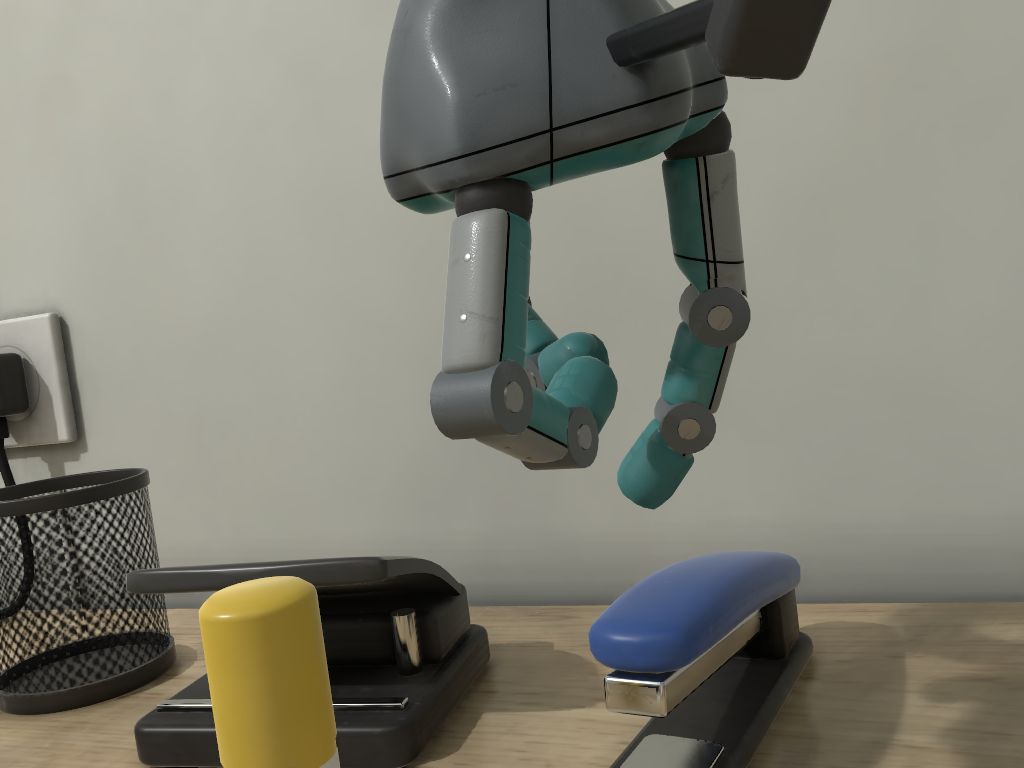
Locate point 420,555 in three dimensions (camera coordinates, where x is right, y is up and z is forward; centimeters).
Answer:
(-5.2, -9.7, 51.2)

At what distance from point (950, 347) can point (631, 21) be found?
0.27 meters

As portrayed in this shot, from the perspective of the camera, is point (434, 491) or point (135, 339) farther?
point (135, 339)

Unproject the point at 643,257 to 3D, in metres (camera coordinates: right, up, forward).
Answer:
(0.066, 0.063, 0.451)

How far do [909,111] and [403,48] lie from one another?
0.902ft

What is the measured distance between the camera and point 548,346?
294mm

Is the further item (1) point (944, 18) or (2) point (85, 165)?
(2) point (85, 165)

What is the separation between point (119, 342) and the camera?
0.57 metres

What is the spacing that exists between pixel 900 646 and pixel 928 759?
92mm

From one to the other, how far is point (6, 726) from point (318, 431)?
0.21m

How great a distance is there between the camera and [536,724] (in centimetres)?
33.5

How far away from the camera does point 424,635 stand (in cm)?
36.1

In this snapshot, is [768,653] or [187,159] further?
[187,159]

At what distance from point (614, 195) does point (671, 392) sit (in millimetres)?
211

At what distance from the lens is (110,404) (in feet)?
1.90

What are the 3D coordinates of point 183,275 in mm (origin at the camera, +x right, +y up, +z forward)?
(-199, 66, 549)

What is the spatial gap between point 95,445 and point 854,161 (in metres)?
0.48

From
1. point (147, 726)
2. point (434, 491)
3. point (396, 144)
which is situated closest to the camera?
point (396, 144)

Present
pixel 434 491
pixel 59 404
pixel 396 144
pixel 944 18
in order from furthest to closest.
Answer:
pixel 59 404 → pixel 434 491 → pixel 944 18 → pixel 396 144

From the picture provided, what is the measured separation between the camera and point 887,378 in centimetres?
41.8

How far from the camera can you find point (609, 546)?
473 millimetres

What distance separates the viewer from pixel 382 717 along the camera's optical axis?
31.9 centimetres

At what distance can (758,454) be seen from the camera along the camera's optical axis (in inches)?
17.40
